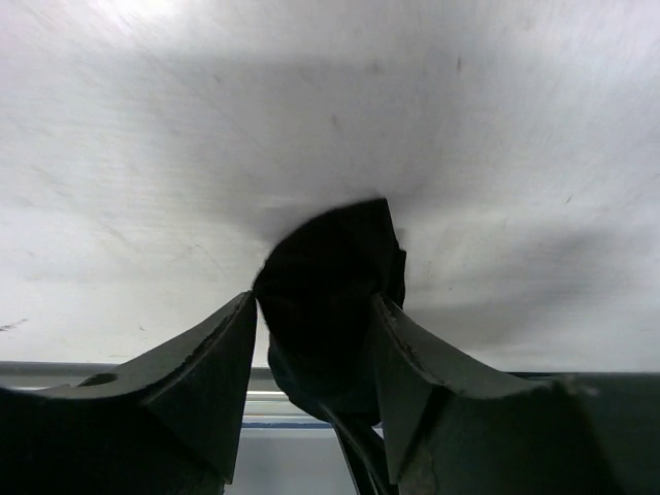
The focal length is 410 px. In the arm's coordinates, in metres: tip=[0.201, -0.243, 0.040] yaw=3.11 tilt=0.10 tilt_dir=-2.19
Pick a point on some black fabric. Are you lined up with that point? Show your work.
Black fabric: at (317, 281)
Spot straight below the gripper: (314, 297)
Gap right in the picture ≈ 0.001 m
Gap up in the picture ≈ 0.001 m
Picture right, in the arm's axes = (cos(yaw), sin(yaw)) = (cos(3.11), sin(3.11)) = (-1.000, 0.032)
Picture up, in the arm's axes = (-sin(yaw), cos(yaw)) = (-0.032, -1.000)
Move = gap right · picture right + gap up · picture up = 0.001 · (-1.000, 0.032) + 0.001 · (-0.032, -1.000) = (-0.001, -0.001) m
New position = tip + move = (0.201, -0.243) + (-0.001, -0.001) = (0.200, -0.244) m
Distance to move = √((-0.001)² + (-0.001)²) = 0.001 m
Lined up (within 0.02 m)? 0.001 < 0.02, so yes
